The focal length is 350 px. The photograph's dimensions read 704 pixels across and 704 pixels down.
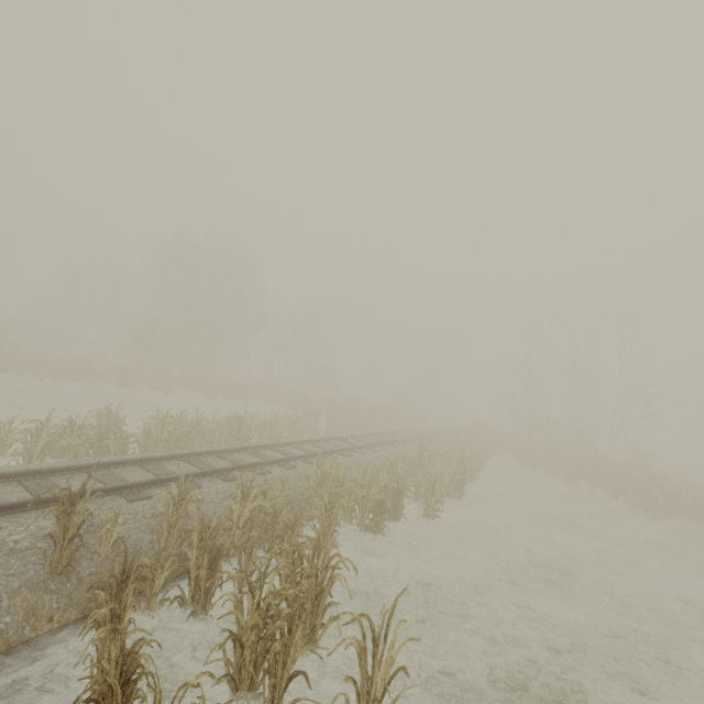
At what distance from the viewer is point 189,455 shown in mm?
10570

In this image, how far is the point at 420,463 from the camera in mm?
15477

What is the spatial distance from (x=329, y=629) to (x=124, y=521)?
14.1 ft

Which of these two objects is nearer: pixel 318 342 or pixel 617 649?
pixel 617 649

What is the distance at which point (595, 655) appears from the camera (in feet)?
22.1

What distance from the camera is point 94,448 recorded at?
11297 millimetres

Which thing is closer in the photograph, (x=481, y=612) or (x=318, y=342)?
(x=481, y=612)

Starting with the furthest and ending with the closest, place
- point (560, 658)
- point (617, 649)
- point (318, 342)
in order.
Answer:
1. point (318, 342)
2. point (617, 649)
3. point (560, 658)

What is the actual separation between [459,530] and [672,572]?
6.77 meters

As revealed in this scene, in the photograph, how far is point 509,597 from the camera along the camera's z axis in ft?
26.9

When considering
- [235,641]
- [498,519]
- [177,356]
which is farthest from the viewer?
[177,356]

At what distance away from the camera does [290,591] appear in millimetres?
4516

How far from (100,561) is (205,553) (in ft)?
5.24

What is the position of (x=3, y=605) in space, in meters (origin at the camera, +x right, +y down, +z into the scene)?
(-4.49, 3.27, 4.54)

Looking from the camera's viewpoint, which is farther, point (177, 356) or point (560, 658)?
point (177, 356)

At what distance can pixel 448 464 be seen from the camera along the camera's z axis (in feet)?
48.7

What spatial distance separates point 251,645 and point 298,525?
324 cm

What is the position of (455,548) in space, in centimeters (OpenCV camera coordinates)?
(305, 577, 1034)

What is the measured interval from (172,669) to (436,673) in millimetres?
3971

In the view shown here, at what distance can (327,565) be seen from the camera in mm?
5387

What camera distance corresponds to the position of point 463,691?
5367mm

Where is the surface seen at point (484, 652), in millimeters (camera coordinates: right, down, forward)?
(2362, 5362, 6273)
